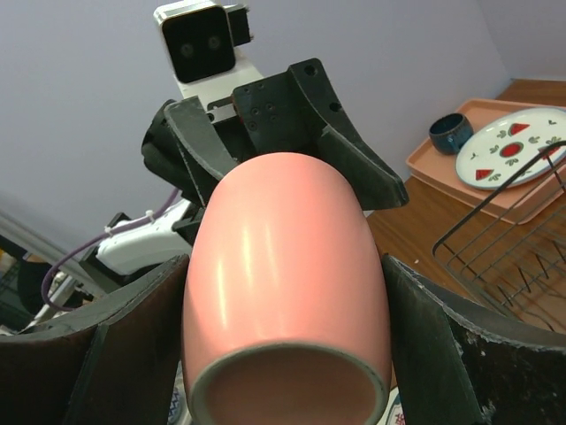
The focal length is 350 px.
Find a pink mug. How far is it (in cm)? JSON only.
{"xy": [286, 314], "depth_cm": 9.3}
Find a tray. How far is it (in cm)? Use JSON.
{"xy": [431, 167], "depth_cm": 79.4}
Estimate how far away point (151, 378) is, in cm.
10.3
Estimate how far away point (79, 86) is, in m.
0.63
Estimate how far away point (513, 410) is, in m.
0.07
